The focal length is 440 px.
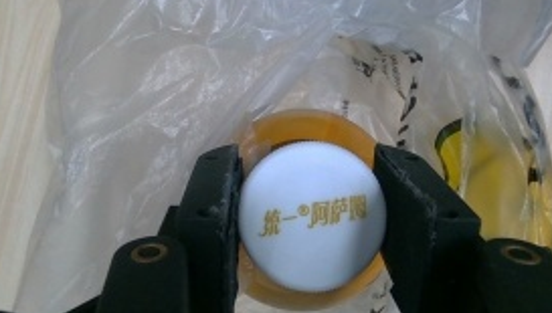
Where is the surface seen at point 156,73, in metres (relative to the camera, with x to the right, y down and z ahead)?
(-0.050, -0.034, 0.181)

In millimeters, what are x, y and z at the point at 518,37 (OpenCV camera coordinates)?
(99, -49, 179)

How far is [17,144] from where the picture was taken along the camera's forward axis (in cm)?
25.8

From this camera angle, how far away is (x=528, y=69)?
255 mm

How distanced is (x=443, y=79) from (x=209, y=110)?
12.0 cm

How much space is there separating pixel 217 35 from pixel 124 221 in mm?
89

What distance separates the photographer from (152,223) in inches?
7.56

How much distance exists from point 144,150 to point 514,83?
0.541 ft

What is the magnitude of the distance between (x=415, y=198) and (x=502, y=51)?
0.137 m

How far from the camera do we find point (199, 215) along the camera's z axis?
0.254 ft

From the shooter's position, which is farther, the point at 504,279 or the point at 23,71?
the point at 23,71

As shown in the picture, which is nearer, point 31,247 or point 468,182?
point 468,182

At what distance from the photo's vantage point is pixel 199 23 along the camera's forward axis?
0.174m

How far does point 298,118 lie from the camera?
0.123m

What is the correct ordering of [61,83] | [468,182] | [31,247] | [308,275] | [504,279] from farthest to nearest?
1. [31,247]
2. [468,182]
3. [61,83]
4. [308,275]
5. [504,279]

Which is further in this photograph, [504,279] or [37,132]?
[37,132]

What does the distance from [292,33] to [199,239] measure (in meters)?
0.138

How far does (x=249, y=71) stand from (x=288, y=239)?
0.382 ft

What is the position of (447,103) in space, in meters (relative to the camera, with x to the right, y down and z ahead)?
(0.087, -0.027, 0.225)

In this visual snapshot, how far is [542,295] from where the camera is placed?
0.061 meters

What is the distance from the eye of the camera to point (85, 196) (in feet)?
0.597

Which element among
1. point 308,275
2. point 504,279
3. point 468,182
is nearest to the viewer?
point 504,279

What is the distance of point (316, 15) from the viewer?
7.73 inches
